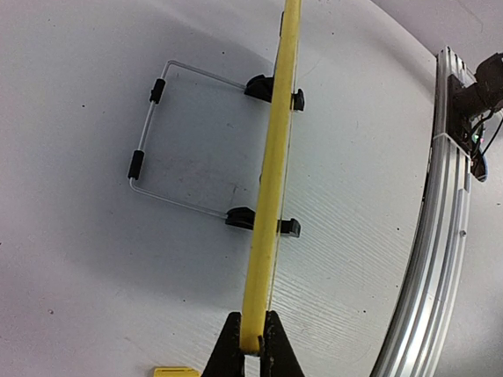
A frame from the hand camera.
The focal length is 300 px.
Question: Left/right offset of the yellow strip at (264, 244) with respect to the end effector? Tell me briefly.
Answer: About 2mm right.

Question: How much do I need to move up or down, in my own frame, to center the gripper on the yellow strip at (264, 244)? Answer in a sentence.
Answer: That's 39mm up, gripper frame.

